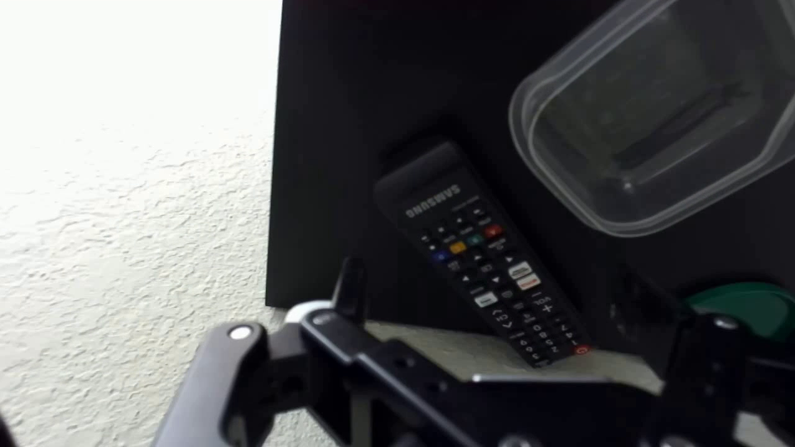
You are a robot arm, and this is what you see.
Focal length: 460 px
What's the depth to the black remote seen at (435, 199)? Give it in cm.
19.1 cm

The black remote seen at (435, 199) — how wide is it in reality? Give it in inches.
1.7 in

